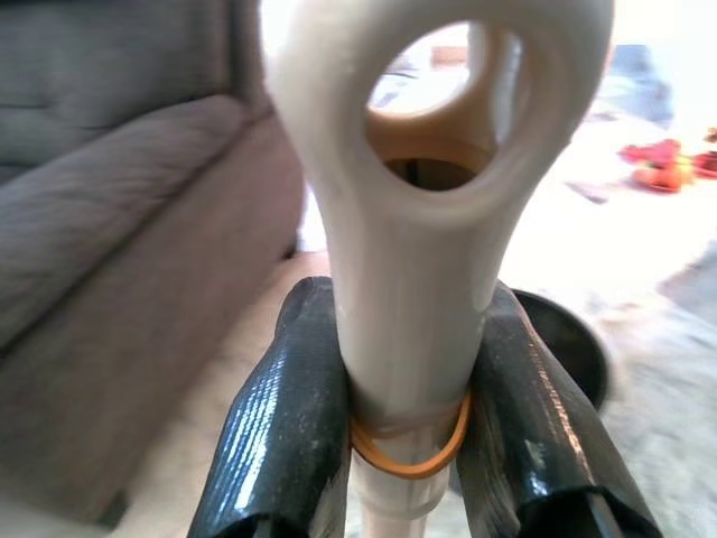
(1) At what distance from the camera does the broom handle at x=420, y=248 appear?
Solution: approximately 2.5 inches
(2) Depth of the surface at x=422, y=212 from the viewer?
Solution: approximately 2.5 inches
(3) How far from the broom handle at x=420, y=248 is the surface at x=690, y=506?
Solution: approximately 36.3 inches
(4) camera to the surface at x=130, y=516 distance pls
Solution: approximately 31.4 inches
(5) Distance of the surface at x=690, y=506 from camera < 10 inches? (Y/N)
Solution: N
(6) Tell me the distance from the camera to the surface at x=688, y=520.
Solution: approximately 27.9 inches
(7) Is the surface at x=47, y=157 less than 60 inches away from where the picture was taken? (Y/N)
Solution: Y
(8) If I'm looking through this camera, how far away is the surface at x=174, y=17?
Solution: approximately 31.7 inches
